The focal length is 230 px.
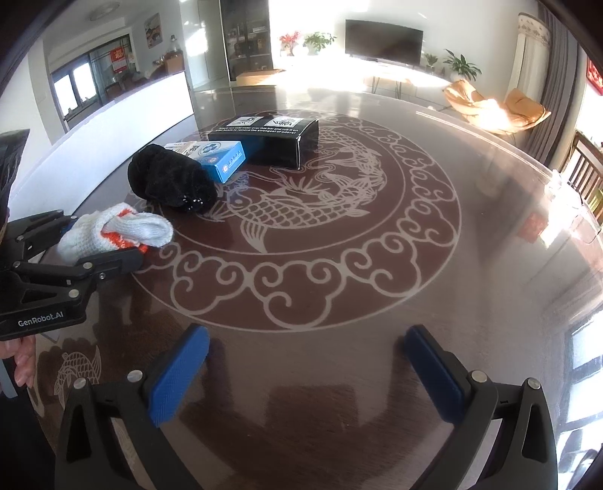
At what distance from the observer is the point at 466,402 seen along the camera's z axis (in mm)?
50

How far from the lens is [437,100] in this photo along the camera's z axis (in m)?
1.699

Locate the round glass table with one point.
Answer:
(377, 264)

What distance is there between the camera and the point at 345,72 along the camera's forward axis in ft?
6.461

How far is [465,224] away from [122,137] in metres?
0.452

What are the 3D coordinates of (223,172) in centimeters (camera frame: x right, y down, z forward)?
(-6.9, -7.2, 17.8)

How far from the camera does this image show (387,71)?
68.19 inches

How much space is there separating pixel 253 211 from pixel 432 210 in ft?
0.456

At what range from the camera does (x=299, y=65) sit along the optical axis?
210.0 centimetres

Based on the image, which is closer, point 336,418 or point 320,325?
point 336,418

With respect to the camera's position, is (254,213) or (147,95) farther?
(147,95)

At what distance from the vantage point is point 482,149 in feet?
0.821

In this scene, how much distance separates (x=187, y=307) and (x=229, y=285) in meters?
0.029

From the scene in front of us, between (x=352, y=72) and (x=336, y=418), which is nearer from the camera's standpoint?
(x=336, y=418)

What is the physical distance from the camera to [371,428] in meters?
0.081

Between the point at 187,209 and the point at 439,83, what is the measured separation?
2681mm

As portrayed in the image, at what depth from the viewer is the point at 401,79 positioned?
5.599ft

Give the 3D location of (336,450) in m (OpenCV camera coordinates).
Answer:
(0.014, 0.085, 0.076)
